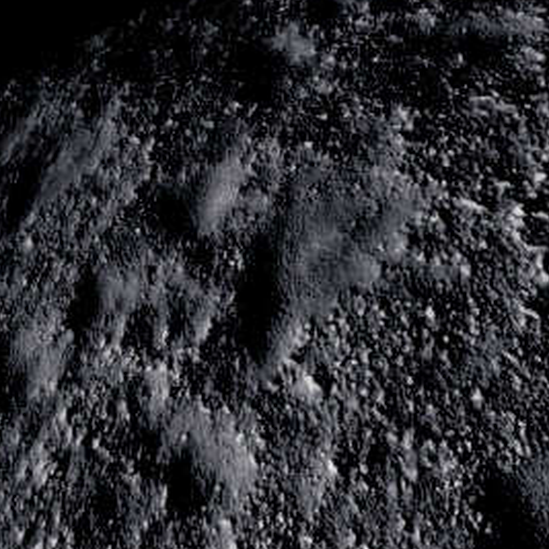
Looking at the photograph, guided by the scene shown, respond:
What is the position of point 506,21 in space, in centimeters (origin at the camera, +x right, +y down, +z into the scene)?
(197, -216, 546)

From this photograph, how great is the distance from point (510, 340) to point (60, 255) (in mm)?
4562

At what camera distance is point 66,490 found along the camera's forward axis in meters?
4.82

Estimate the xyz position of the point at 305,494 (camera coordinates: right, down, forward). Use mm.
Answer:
(168, 1210, 3824)

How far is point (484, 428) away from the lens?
11.6 feet

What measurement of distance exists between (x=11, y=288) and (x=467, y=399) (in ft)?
15.9

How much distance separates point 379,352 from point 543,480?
1.18 m

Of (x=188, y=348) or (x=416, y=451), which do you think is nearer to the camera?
(x=416, y=451)

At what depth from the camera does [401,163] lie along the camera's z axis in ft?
16.5

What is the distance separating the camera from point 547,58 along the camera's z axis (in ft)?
16.2

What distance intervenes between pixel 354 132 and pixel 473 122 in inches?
40.5

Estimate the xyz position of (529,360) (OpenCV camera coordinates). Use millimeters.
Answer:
(1367, 444, 3638)

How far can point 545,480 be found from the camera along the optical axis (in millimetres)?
3261

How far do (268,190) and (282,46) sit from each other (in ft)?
7.53

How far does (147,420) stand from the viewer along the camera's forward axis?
481cm

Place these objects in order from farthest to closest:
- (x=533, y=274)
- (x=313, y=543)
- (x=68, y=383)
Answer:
(x=68, y=383) → (x=533, y=274) → (x=313, y=543)

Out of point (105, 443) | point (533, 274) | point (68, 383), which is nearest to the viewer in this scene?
point (533, 274)

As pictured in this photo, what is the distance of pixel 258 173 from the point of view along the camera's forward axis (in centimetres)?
588

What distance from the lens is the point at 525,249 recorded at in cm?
405

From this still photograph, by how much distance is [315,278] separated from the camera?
475 cm

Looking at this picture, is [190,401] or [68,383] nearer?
[190,401]

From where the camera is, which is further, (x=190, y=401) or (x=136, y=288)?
(x=136, y=288)

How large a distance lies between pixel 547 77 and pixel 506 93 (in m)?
0.30
